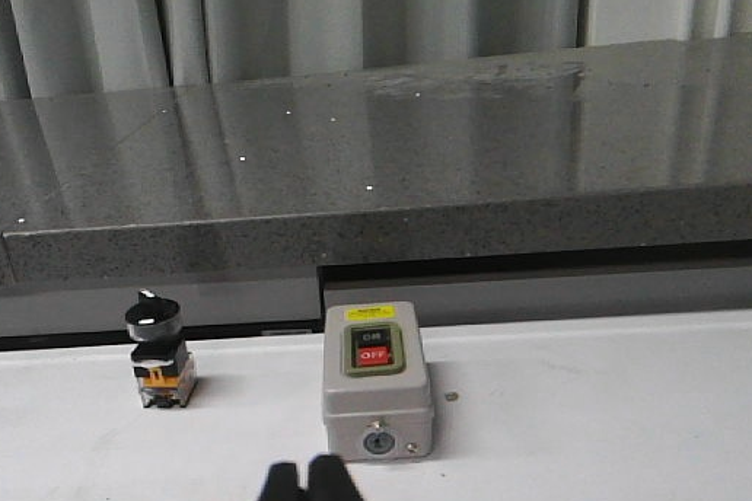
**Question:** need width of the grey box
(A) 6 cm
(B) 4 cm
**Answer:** (A)

